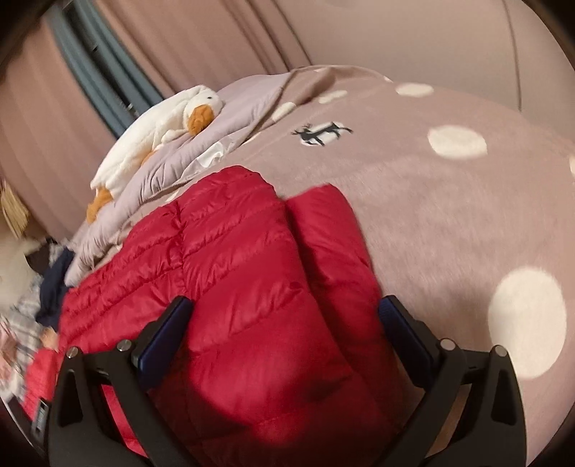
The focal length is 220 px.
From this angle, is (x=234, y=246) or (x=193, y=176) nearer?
(x=234, y=246)

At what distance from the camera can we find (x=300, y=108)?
41.9 centimetres

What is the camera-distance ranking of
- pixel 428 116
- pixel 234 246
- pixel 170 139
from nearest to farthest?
pixel 234 246 < pixel 428 116 < pixel 170 139

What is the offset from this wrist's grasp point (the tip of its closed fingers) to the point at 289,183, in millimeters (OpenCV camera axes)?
(1, -95, 116)

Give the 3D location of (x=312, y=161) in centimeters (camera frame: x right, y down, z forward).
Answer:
(2.9, -9.0, 25.7)

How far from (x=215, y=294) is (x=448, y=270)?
13.6 cm

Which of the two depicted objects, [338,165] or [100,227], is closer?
[338,165]

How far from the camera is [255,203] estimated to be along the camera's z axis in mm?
143

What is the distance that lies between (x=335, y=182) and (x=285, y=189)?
0.197 ft

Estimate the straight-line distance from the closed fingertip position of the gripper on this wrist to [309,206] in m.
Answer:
0.061

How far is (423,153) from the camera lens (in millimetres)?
178

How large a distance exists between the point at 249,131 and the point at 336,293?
0.409m

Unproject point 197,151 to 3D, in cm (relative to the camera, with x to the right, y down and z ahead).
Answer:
(-21.2, -19.7, 46.1)

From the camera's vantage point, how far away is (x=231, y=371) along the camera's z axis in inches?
2.86

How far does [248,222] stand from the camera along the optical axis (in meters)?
0.131

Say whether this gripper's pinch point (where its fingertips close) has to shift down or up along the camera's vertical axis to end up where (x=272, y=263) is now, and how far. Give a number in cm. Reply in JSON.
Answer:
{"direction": "up", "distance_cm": 2.4}

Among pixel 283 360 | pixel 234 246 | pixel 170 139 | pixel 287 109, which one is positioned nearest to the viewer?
pixel 283 360

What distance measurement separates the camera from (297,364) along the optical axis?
6.9 centimetres

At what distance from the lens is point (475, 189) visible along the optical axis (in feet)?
0.419

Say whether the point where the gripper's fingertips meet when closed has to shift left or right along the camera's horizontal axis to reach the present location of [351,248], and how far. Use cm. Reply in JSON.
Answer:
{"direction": "right", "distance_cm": 3.7}

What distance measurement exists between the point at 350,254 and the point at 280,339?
0.067 m

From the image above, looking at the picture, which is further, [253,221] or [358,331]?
[253,221]

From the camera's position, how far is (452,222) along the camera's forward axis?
125 mm

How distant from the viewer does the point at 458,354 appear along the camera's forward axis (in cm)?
5.4

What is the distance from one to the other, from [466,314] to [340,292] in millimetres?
78

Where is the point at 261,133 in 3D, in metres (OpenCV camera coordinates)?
(-0.051, -0.200, 0.400)

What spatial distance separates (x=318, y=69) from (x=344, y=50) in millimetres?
656
